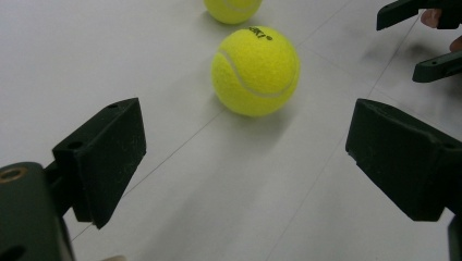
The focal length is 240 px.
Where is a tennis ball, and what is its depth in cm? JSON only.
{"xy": [255, 62], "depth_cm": 14.9}
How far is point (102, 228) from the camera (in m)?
0.137
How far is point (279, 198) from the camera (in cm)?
16.3
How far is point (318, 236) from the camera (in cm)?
15.3
